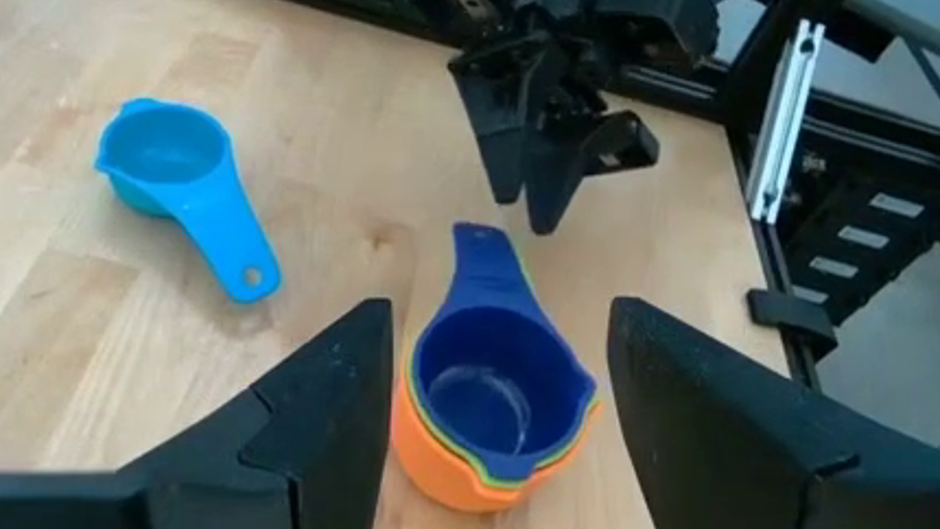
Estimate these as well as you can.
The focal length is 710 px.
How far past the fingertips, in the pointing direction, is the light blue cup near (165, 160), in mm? 284
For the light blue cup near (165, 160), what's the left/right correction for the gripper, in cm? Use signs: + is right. -16.2
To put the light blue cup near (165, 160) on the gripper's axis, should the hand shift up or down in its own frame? down
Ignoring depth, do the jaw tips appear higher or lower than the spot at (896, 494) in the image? higher
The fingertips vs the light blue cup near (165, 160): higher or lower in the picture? lower
